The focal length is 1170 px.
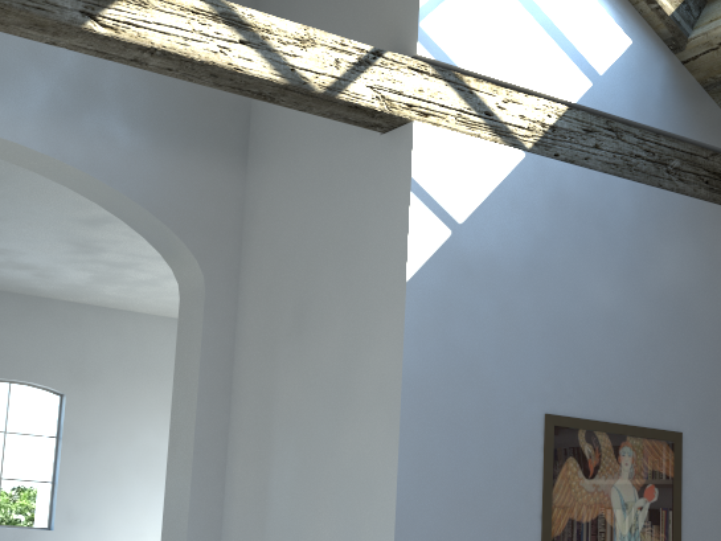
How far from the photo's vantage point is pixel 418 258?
4268 mm

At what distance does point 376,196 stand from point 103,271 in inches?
193

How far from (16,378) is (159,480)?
1.62 metres

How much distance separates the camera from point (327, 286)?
4658 millimetres

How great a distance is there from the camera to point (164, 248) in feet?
17.4

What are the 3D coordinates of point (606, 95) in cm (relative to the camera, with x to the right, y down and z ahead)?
(99, -70, 494)

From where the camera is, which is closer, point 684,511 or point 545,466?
point 545,466

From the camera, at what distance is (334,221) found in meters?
4.70

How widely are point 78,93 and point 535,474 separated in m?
2.47

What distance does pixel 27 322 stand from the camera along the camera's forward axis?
9.96 meters

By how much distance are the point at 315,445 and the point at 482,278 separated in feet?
2.97

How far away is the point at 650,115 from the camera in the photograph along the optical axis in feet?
16.7

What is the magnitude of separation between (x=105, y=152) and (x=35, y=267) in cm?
416

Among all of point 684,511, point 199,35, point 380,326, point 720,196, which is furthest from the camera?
point 720,196

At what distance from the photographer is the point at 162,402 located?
10.6 meters

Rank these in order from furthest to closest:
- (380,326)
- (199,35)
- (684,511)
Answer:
(684,511) > (380,326) > (199,35)

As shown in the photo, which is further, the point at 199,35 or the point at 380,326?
the point at 380,326

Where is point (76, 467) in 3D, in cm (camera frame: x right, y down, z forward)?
(-248, 172, 1000)

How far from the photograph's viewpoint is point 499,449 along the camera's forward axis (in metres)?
4.34

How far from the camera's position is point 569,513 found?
4.49 m

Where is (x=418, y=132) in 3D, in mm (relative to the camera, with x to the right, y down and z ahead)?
(208, -499, 4358)

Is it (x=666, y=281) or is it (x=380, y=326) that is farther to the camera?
(x=666, y=281)

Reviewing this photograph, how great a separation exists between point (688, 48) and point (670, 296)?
106cm
